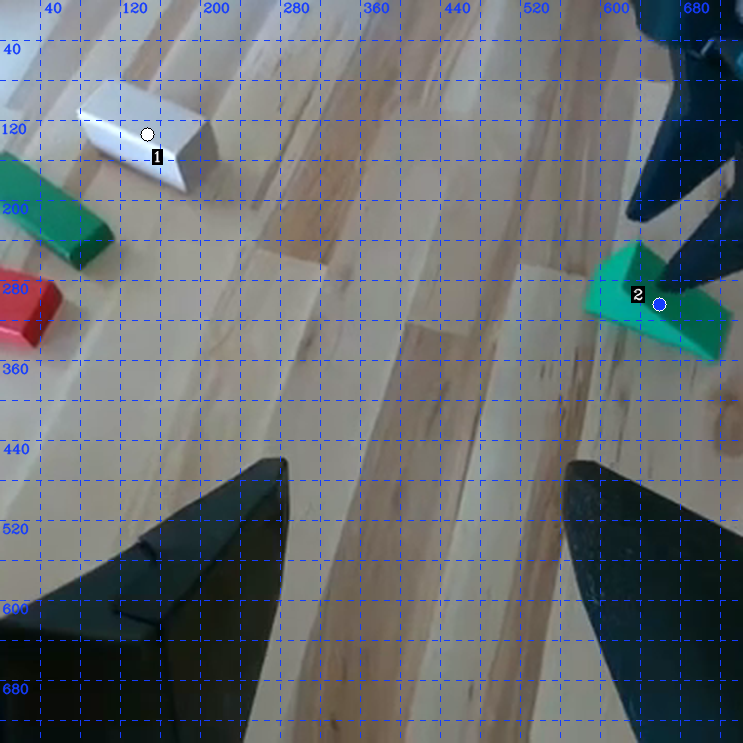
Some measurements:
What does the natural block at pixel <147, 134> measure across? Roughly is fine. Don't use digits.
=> Four centimetres.
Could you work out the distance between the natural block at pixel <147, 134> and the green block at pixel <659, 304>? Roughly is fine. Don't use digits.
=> Twenty-six centimetres.
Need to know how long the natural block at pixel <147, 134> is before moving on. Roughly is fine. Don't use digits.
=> Seven centimetres.
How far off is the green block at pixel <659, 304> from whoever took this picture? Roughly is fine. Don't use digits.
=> Thirty centimetres.
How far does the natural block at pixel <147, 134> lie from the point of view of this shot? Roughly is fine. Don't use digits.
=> Thirty-two centimetres.
